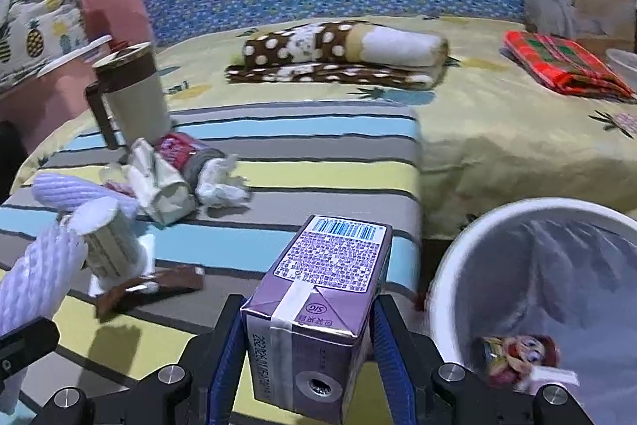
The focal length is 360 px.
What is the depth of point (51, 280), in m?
0.155
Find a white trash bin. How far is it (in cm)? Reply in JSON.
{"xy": [571, 326], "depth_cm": 27.3}
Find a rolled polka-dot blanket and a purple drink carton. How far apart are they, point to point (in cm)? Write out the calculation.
Rolled polka-dot blanket: at (338, 57), depth ≈ 73.3 cm
Purple drink carton: at (320, 297), depth ≈ 10.9 cm
Gap across the image ≈ 38.0 cm
Depth gap = 73.3 − 10.9 = 62.4 cm
Straight-line distance = √(gap across the image² + depth gap²) = √(38.0² + 62.4²) = 73.1 cm
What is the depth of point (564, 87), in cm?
58.3
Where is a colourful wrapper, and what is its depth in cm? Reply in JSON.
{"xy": [519, 355], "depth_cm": 26.3}
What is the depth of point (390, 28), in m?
0.675
